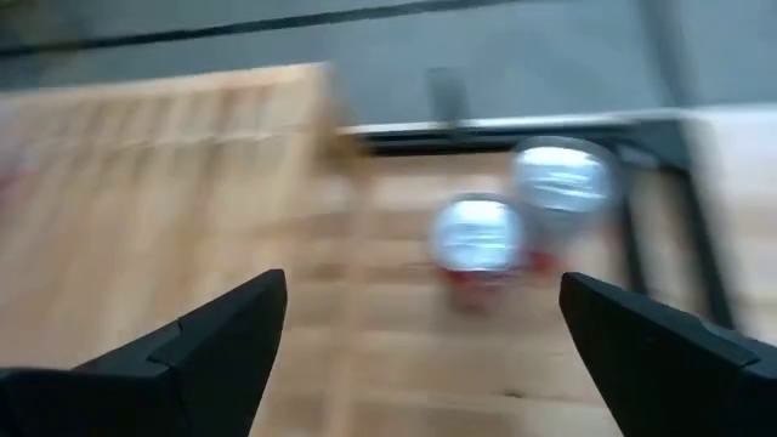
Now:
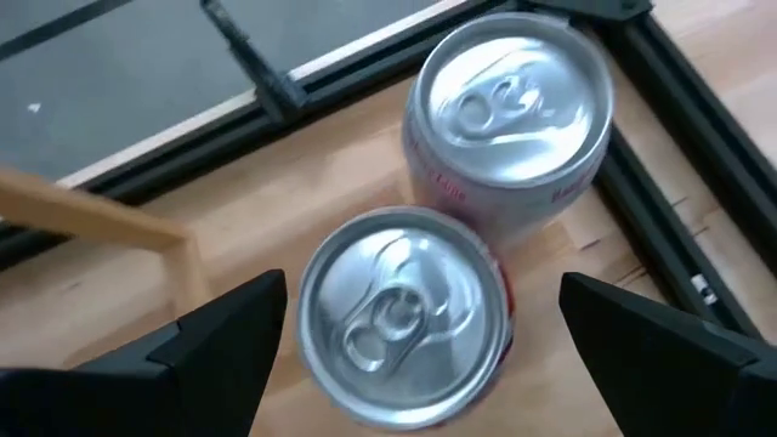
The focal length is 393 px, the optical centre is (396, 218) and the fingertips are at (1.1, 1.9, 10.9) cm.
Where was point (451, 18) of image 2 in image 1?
[566, 129]
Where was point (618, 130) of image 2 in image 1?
[645, 232]
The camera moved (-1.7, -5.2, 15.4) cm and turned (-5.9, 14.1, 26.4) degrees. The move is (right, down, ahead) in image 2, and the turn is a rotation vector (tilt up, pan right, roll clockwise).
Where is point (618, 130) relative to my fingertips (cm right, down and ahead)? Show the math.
Same point in image 1: (645, 232)
Lens distortion: small
Corrected for the turn = (645, 232) rotated by (5.9, -14.1, -26.4) degrees = (505, 112)
Shift in x = 505 − 618 = -113 px
Pixels from centre = 505 − 396 = 109 px
Depth = (focal length × move right − pixels from centre × move ahead) / shift = (393 × (-1.7) − 109 × 15.4) / (-113) = (-668.1 − 1678.6) / (-113) = -2346.7 / (-113) = 20.8 cm
Right of the camera ≈ 11.9 cm
Down from the camera ≈ -4.7 cm
Offset = (right, down, depth) − fingertips = (11.9, -4.7, 20.8) − (1.1, 1.9, 10.9) = (10.8, -6.6, 9.9) cm
If I closed now, would that point be between the fingertips? no
